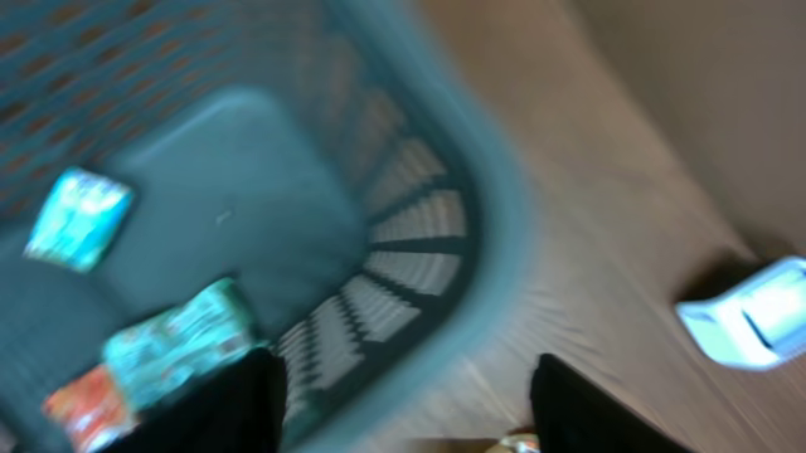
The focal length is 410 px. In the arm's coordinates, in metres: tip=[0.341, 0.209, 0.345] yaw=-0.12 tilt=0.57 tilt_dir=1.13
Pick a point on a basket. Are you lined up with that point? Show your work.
Basket: pixel (495, 189)
Where the gripper would land: (340, 289)
Offset right in the picture ~ 0.055 m
Offset up in the picture ~ 0.057 m
Picture right, in the arm's axes = (cos(yaw), sin(yaw)) = (cos(-0.12), sin(-0.12)) = (0.993, -0.120)
Picture up, in the arm's axes = (-sin(yaw), cos(yaw)) = (0.120, 0.993)
Move = offset right * picture right + offset up * picture up = 0.055 * (0.993, -0.120) + 0.057 * (0.120, 0.993) = (0.061, 0.050) m
Target = tip + move = (0.341, 0.209) + (0.061, 0.050) = (0.402, 0.259) m
Length of the move = sqrt(0.061**2 + 0.050**2) = 0.079 m
Lined up (within 0.02 m)? 0.079 >= 0.02, so no
